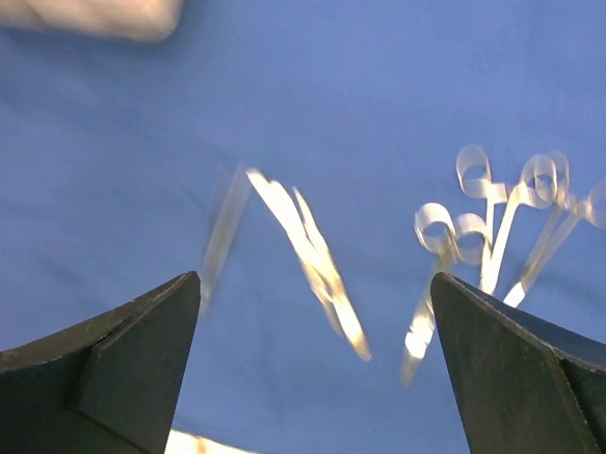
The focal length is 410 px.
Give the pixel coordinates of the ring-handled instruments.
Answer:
(488,228)

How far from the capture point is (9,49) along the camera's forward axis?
0.43m

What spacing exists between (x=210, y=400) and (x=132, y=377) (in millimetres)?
262

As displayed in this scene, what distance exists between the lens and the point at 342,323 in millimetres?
319

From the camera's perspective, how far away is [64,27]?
391 mm

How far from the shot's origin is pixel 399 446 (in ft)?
0.98

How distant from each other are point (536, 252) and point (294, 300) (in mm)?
187

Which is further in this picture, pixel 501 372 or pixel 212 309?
pixel 212 309

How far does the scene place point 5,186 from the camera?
40.9 cm

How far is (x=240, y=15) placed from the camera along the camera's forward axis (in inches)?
14.78

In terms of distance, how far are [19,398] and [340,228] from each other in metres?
0.28

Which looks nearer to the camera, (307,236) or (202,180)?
(307,236)

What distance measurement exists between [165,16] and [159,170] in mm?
137

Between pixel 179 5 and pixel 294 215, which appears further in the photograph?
pixel 179 5

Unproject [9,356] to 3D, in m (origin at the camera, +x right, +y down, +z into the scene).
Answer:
(-0.054, 0.024, 0.076)

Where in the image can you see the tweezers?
(309,250)

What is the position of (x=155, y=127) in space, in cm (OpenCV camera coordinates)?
(-13.5, -9.1, 37.9)

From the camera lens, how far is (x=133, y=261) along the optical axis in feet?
1.20

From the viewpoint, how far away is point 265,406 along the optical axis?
0.33 metres
